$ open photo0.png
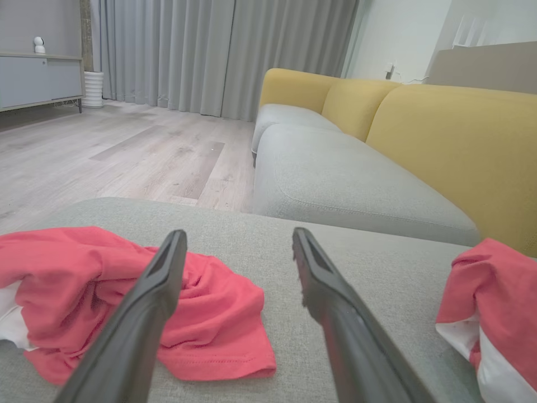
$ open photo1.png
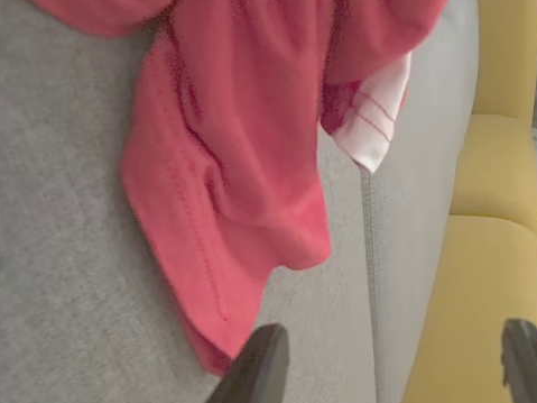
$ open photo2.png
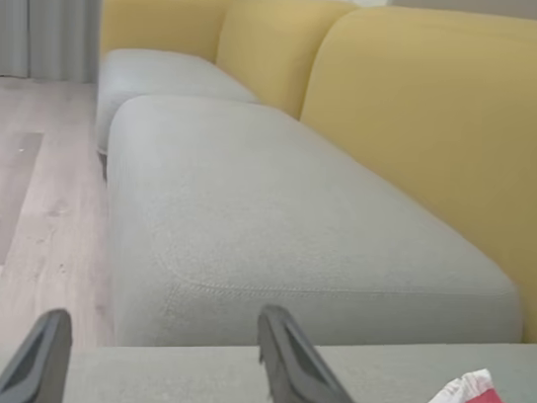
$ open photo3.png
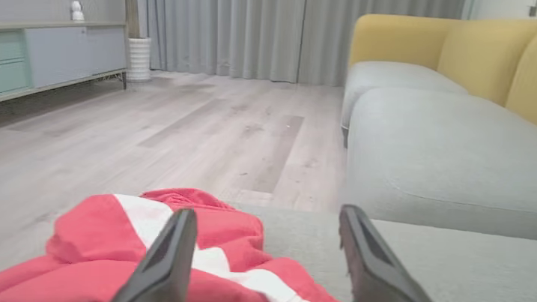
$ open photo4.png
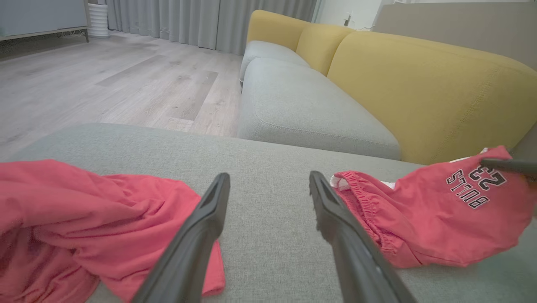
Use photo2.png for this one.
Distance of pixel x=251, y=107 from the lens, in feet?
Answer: Around 5.1 ft.
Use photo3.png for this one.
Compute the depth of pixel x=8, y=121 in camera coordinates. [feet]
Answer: Around 6.6 ft.
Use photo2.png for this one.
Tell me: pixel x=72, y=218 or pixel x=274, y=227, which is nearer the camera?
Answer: Pixel x=274, y=227.
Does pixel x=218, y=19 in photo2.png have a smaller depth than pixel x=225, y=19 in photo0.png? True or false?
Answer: True.
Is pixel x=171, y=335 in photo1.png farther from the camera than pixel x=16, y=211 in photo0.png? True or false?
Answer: False.
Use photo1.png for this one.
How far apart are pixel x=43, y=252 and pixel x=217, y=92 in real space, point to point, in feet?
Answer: Around 0.2 ft.
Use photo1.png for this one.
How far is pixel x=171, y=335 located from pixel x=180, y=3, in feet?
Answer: Around 0.3 ft.
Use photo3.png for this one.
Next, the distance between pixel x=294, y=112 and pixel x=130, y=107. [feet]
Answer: Around 3.7 ft.
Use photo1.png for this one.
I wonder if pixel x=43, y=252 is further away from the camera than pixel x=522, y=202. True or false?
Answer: False.
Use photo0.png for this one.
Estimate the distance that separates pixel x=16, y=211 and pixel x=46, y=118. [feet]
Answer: Around 5.7 ft.
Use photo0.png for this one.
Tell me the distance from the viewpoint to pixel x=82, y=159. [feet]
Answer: Around 4.9 ft.
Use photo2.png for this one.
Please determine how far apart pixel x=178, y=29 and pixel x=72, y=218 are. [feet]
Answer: Around 5.3 ft.
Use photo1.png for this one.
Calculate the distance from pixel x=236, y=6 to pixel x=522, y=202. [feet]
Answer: Around 6.0 ft.
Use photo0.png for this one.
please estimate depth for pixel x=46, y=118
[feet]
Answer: Around 7.0 ft.
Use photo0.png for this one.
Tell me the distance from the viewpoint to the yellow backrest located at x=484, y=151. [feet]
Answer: Around 2.8 ft.
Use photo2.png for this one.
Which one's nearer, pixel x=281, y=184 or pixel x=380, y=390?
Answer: Pixel x=380, y=390.
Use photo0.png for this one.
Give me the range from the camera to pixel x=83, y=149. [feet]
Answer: Around 5.4 ft.
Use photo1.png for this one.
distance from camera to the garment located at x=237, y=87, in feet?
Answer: Around 0.5 ft.
